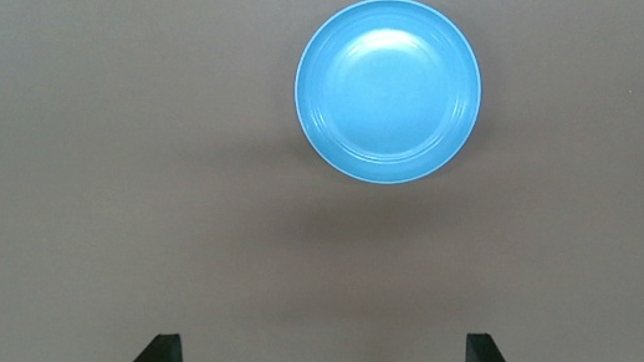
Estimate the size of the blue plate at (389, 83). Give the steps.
True size ≈ 19.6 cm
Edge pixels: (346, 173), (429, 7)
Size in pixels = sqrt((429 - 346)^2 + (173 - 7)^2) = 186 px
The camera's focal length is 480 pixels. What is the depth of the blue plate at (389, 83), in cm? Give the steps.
Depth = focal length * true size / size in pixels = 480 * 19.6 / 186 = 50.6 cm
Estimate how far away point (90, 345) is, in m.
0.621
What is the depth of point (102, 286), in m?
0.600
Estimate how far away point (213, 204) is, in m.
0.570
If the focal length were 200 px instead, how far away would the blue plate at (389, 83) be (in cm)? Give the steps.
Depth = focal length * true size / size in pixels = 200 * 19.6 / 186 = 21.1 cm
